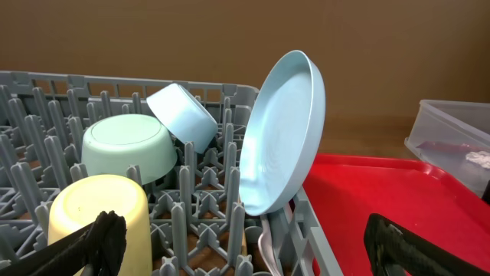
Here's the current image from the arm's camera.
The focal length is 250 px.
Projected onto the approach axis, the distance from the fingertips to the white fork at (269, 241) comes to 12 centimeters.
Ignoring sideways offset, the plate at (283, 131) is ahead of the fingertips along the gripper's pointing direction by 20 centimeters.
I need to move sideways to line up with the plate at (283, 131), and the move is 5 centimeters to the right.
